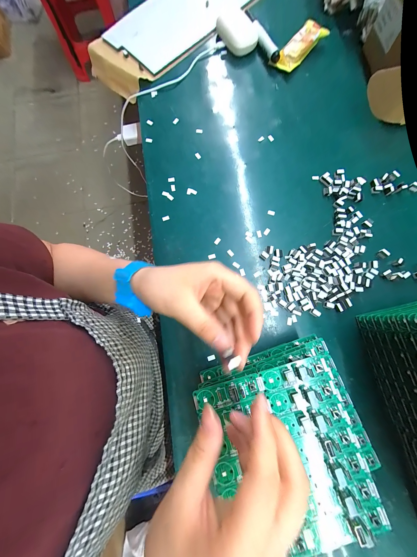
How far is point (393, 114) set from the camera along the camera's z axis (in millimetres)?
352

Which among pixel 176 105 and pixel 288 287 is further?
pixel 176 105

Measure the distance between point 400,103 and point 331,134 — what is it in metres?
0.10

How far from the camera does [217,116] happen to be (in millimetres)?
384

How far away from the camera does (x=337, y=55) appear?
0.41m

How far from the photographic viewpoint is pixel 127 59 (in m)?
0.40

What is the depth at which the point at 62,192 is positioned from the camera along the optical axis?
106.9 centimetres

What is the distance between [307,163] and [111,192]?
101.0 cm

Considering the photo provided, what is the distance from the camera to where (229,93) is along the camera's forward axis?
1.246 ft

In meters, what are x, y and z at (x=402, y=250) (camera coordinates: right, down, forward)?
(0.305, -0.045, 0.322)

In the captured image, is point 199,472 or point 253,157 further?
point 253,157

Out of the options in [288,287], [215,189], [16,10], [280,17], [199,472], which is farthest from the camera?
[16,10]

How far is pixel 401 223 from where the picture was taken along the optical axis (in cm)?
33.5

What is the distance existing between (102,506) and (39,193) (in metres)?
1.34

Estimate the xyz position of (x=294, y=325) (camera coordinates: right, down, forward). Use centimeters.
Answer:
(13.3, 7.2, 31.4)

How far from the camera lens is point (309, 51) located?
392mm

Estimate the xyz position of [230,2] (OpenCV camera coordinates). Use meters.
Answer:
(0.068, -0.856, 0.636)

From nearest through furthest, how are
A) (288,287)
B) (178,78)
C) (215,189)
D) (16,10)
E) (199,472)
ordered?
(199,472)
(288,287)
(215,189)
(178,78)
(16,10)

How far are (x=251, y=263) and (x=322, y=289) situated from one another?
0.11 m

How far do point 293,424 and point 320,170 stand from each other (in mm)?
384

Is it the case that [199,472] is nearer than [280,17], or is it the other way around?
[199,472]

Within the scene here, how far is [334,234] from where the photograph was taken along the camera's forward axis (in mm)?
332

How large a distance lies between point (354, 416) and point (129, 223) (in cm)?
111.9
